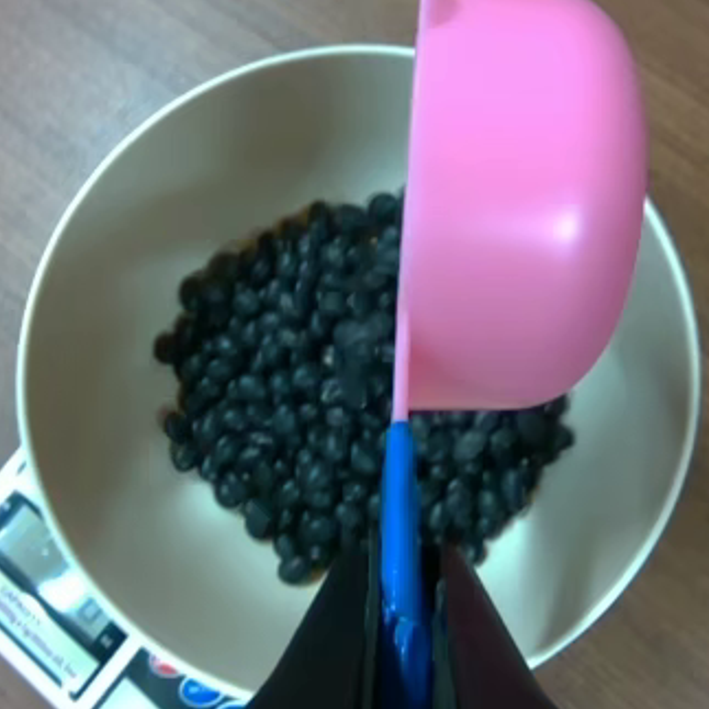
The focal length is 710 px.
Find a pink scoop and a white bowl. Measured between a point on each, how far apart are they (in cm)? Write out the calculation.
Pink scoop: at (527, 143), depth ≈ 9.9 cm
White bowl: at (284, 134), depth ≈ 22.2 cm
Gap across the image ≈ 6.4 cm
Depth gap = 22.2 - 9.9 = 12.3 cm
Straight-line distance = √(gap across the image² + depth gap²) = √(6.4² + 12.3²) = 13.9 cm
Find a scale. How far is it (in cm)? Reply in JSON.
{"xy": [9, 582], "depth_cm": 24.2}
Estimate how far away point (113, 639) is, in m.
0.24
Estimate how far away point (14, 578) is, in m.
0.24
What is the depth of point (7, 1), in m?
0.32
